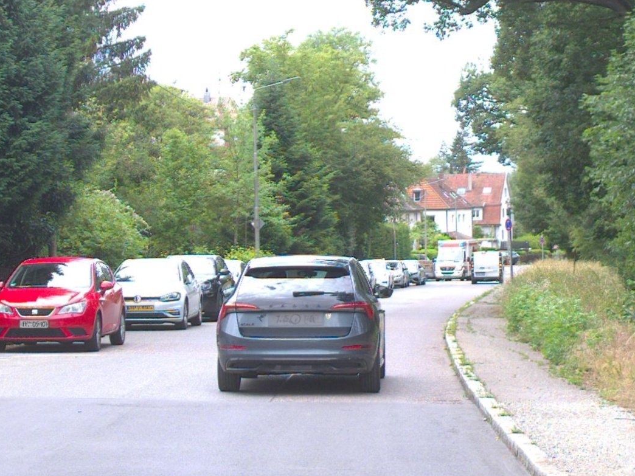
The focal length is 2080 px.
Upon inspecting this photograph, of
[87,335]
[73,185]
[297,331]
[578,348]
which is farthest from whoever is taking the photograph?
[73,185]

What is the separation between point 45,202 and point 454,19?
24106 millimetres

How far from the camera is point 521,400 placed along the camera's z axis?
19.5m

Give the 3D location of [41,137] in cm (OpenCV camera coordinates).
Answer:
(-472, -171, 3555)

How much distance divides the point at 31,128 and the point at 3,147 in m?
1.04

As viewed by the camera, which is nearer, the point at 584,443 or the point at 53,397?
the point at 584,443

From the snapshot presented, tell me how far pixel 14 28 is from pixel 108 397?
576 inches

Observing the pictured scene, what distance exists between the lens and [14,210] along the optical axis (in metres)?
36.3

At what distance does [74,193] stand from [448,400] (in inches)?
874

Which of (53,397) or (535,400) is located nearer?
(535,400)

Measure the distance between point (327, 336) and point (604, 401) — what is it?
3002 millimetres

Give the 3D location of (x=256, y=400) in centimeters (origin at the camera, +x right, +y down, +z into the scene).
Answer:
(-61, 163, 2101)

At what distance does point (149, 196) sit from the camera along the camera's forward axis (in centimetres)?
5895

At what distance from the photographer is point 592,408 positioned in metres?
18.8

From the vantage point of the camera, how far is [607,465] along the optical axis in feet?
45.3

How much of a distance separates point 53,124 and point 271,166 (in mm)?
43603

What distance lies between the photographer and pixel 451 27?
195 ft

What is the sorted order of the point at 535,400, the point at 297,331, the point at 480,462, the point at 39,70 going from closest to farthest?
the point at 480,462 < the point at 535,400 < the point at 297,331 < the point at 39,70

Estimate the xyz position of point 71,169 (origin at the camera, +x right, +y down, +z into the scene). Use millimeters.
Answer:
(-4434, -1235, 37426)

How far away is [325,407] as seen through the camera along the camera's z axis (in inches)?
786

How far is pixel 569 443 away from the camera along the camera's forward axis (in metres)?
15.4

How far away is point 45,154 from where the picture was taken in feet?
117

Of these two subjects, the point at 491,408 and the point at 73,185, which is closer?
the point at 491,408
